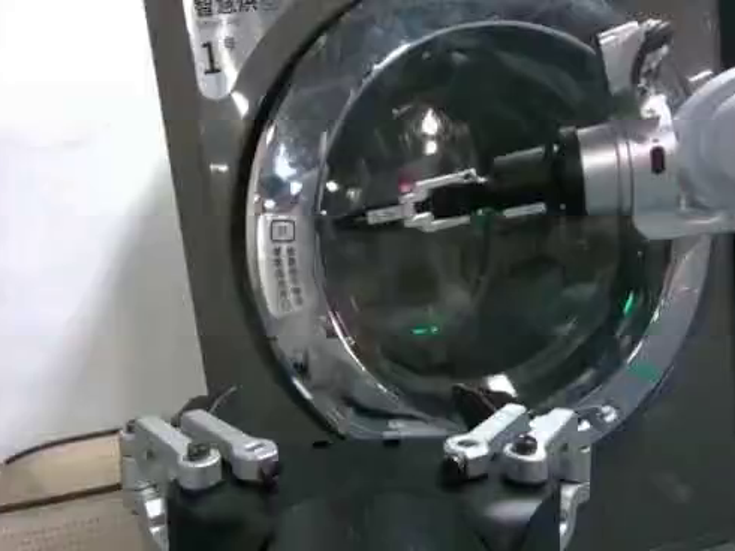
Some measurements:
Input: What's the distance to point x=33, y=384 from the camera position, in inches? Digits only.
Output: 47.2
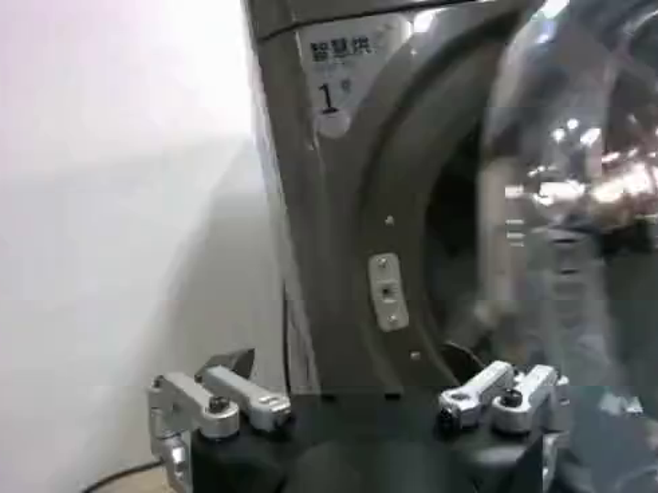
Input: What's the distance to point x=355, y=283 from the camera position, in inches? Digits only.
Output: 19.2
